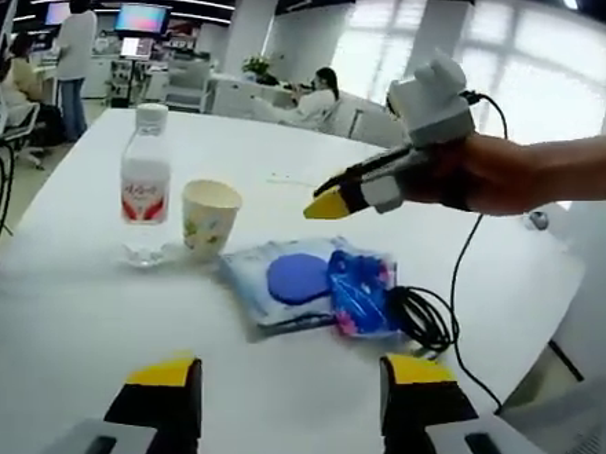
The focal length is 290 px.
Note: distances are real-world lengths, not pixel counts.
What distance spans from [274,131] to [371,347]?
919 mm

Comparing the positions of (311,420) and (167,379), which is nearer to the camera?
(167,379)

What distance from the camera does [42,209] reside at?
0.31 metres

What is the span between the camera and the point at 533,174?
0.613 ft

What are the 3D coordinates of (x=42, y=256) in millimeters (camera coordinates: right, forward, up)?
(-313, 244, -34)

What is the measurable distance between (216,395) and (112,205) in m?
0.33

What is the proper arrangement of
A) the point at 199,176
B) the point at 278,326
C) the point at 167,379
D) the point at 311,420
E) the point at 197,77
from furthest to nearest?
the point at 197,77
the point at 199,176
the point at 278,326
the point at 311,420
the point at 167,379

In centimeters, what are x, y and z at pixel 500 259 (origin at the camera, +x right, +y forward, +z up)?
(54.0, 65.9, -8.5)

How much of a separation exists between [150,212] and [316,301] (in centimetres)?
20.8

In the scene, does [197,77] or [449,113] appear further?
[197,77]

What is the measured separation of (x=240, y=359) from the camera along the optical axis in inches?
9.59

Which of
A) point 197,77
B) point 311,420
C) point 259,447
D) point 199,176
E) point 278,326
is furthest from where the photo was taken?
point 197,77

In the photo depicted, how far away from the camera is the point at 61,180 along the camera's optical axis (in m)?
0.38

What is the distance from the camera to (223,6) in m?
4.85

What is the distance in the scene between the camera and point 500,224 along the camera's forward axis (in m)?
0.97

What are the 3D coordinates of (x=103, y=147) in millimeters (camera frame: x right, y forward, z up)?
(-457, 542, 186)

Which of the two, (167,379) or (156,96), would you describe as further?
(156,96)

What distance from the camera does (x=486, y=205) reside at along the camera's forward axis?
23.1 centimetres

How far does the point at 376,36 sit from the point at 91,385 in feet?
15.16

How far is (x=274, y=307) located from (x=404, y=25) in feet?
13.57

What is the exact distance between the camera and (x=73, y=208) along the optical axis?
337 millimetres

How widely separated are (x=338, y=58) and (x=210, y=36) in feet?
10.78

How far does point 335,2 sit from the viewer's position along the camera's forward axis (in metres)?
4.25
